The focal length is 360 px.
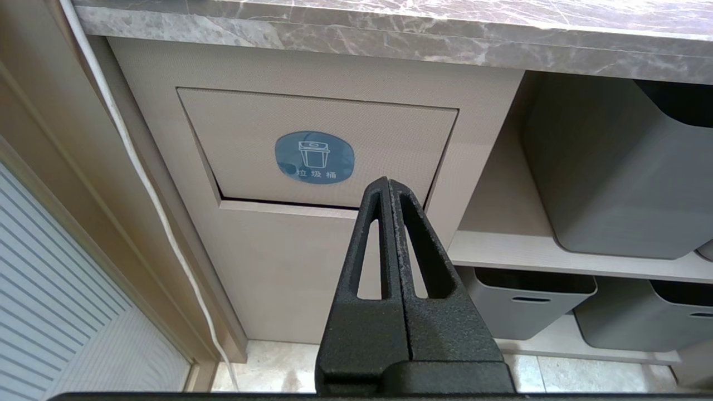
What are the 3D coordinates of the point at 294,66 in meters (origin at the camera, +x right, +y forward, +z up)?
(-0.057, 0.344, 0.131)

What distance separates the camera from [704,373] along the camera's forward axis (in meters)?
0.86

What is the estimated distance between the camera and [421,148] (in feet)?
1.40

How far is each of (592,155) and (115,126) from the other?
0.63 m

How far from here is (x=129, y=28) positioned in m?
0.29

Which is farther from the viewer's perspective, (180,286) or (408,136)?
(180,286)

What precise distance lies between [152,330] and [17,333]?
0.27 meters

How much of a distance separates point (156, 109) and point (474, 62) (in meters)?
0.33

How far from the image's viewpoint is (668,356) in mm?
924

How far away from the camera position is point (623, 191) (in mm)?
506

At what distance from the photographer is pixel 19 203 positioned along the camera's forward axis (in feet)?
1.21

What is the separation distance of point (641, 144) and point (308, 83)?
0.42 metres

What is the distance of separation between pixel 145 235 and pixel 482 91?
47.4 cm

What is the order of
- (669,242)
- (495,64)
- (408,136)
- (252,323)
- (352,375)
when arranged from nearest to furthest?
(352,375), (495,64), (408,136), (669,242), (252,323)

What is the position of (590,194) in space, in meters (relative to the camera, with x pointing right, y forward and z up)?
(0.365, 0.556, 0.015)

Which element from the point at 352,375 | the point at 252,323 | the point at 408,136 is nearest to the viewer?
the point at 352,375

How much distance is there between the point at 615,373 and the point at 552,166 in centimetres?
64.6

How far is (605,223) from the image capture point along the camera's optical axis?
56.3cm

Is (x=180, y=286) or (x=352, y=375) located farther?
(x=180, y=286)

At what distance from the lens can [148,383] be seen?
2.061 ft

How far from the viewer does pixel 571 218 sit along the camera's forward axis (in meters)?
0.60

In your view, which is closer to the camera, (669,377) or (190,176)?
(190,176)

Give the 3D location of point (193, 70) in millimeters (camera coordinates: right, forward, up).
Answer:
(-158, 354, 131)
